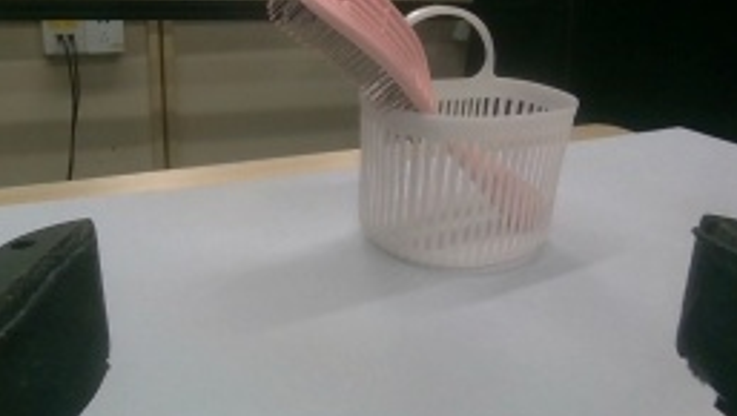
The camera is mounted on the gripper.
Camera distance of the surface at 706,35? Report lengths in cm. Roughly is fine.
108
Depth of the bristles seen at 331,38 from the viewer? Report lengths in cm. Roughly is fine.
33
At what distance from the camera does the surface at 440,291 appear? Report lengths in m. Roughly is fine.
0.35
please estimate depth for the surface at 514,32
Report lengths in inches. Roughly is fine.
56
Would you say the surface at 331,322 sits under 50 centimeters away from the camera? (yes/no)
Yes
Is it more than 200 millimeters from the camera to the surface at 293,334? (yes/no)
Yes
